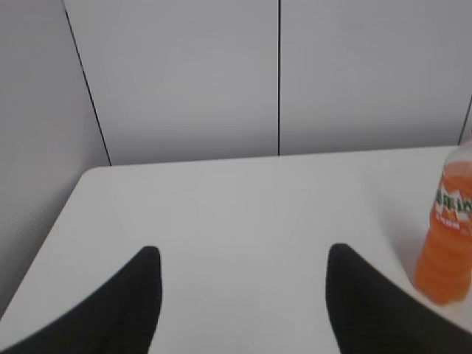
Where does the bottle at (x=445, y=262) sit laterally compared with the fingertips (centimetres)? -> 23.4 to the right
How far to go forward till I'm level with the bottle (centimetres)? Leave out the unit. -> 25.2
